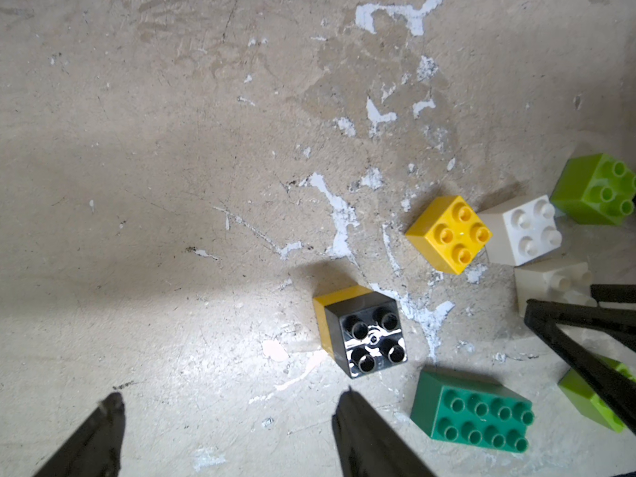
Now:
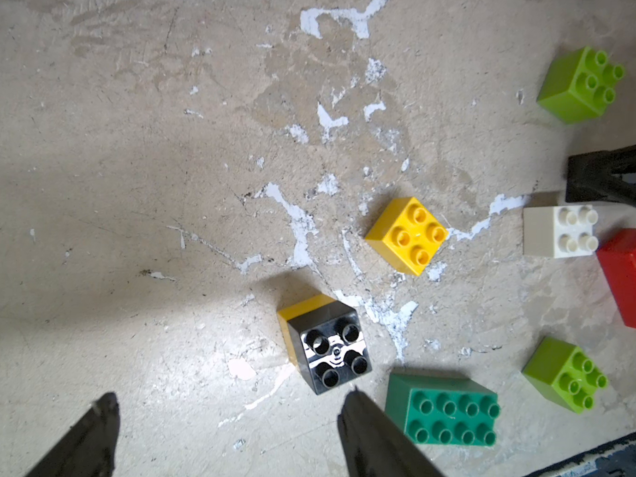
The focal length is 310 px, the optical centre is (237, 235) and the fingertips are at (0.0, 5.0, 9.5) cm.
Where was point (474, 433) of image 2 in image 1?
[505, 438]
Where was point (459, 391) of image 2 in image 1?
[492, 394]
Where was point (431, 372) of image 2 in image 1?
[463, 373]
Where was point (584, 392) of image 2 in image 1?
[625, 411]
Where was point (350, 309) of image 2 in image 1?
[389, 299]
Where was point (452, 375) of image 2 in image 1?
[484, 379]
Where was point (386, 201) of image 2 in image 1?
[430, 199]
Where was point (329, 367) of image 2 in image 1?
[365, 353]
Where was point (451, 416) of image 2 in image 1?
[482, 418]
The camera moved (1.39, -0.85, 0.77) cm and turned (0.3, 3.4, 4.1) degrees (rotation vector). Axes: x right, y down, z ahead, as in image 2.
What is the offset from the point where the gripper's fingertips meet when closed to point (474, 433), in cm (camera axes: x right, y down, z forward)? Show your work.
Match in image 1: (505, 438)
Lens distortion: small
Without the rotation = (505, 438) rotated by (-0.3, -3.4, -4.1) degrees = (488, 412)
Disparity in y = 412 − 433 = -21 px
Pixels from centre = 412 − 235 = 177 px
Depth = (focal length × move down − pixels from centre × move ahead) ÷ disparity = (310 × (-0.85) − 177 × 0.77) ÷ (-21) = (-263.5 − 136.29) ÷ (-21) = -399.79 ÷ (-21) = 19.0 cm
Right of the camera ≈ 14.5 cm
Down from the camera ≈ 11.4 cm
Offset = (right, down, depth) − fingertips = (14.5, 11.4, 19.0) − (0.0, 5.0, 9.5) = (14.5, 6.4, 9.5) cm
If I closed now, would that point be between the fingertips? no
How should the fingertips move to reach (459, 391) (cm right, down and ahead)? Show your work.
Match in image 1: (492, 394)
Lens distortion: small
Without the rotation = (492, 394) rotated by (-0.3, -3.4, -4.1) degrees = (473, 371)
Disparity in y = 371 − 391 = -20 px
Pixels from centre = 371 − 235 = 136 px
Depth = (focal length × move down − pixels from centre × move ahead) ÷ disparity = (310 × (-0.85) − 136 × 0.77) ÷ (-20) = (-263.5 − 104.72) ÷ (-20) = -368.22 ÷ (-20) = 18.4 cm
Right of the camera ≈ 13.2 cm
Down from the camera ≈ 8.7 cm
Offset = (right, down, depth) − fingertips = (13.2, 8.7, 18.4) − (0.0, 5.0, 9.5) = (13.2, 3.7, 8.9) cm
If I closed now, would that point be between the fingertips? no
